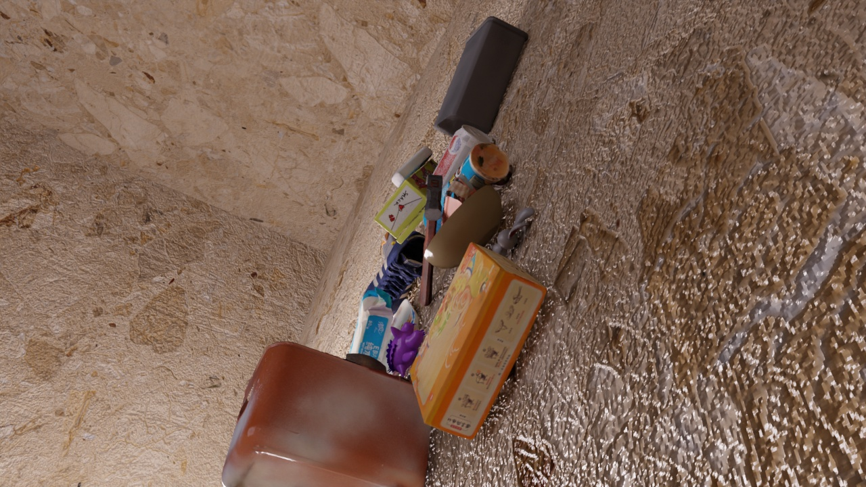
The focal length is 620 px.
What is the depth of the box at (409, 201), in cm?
132.1
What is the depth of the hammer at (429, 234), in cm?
105.2
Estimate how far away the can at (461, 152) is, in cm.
122.2
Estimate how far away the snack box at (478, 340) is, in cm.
74.7
